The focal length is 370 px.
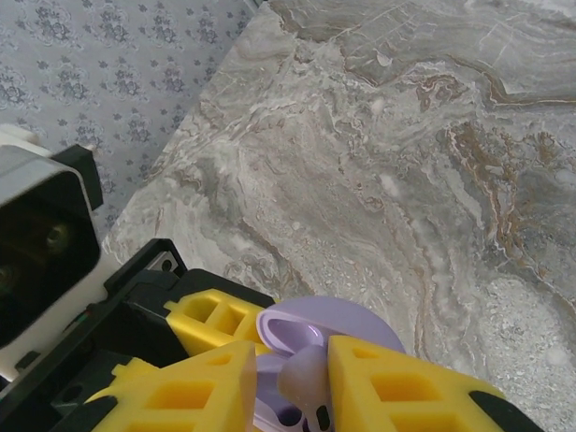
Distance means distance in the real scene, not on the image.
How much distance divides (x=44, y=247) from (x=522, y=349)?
11.98 inches

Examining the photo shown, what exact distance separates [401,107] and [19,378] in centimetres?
40.7

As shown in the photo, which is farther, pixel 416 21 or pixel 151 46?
pixel 151 46

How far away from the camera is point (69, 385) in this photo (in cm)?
11.1

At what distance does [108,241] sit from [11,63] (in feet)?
0.99

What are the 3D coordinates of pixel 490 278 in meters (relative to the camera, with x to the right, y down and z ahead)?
(0.165, 0.051, 0.296)

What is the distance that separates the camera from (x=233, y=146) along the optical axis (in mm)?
551

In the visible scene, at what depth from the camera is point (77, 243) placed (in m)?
0.11

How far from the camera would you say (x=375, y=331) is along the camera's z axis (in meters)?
0.10

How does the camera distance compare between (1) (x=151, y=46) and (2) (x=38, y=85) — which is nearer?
(2) (x=38, y=85)

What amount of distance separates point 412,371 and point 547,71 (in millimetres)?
384

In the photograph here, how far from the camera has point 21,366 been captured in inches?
4.67

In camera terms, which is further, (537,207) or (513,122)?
(513,122)

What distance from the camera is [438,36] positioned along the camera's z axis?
1.397ft

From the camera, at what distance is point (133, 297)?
5.27 inches

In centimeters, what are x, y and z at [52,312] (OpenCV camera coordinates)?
(-8.2, 3.4, 12.6)

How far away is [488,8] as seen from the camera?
403 millimetres

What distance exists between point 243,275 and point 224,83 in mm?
367

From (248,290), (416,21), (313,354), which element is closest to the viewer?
(313,354)

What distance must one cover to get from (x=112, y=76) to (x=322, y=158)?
41.5cm

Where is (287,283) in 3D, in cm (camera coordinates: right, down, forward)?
(-0.1, 7.4, 39.9)

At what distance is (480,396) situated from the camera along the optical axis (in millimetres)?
60

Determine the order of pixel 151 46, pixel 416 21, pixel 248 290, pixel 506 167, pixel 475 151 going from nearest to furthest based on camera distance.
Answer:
pixel 248 290, pixel 506 167, pixel 475 151, pixel 416 21, pixel 151 46
